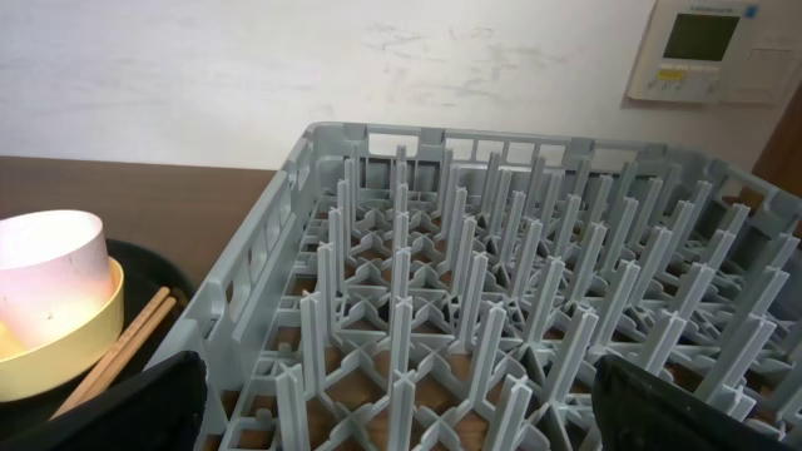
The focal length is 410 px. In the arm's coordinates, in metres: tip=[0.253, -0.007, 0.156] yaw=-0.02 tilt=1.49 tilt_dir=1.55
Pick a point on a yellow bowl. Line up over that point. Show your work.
Yellow bowl: pixel (40, 368)
Going straight down, the gripper lands: below the picture
Offset right in the picture: about -0.217 m
Offset up in the picture: about 0.107 m
Picture right, in the arm's axes = (cos(yaw), sin(yaw)) = (cos(-0.02), sin(-0.02)) = (1.000, -0.020)
Picture up, in the arm's axes = (-sin(yaw), cos(yaw)) = (0.020, 1.000)
Move = offset right * picture right + offset up * picture up = -0.217 * (1.000, -0.020) + 0.107 * (0.020, 1.000) = (-0.215, 0.111) m
New position = tip + move = (0.253, -0.007) + (-0.215, 0.111) = (0.038, 0.104) m
Length of the move = sqrt((-0.215)^2 + 0.111^2) = 0.242 m
Lined up to begin with (within 0.02 m)? 0.242 >= 0.02, so no
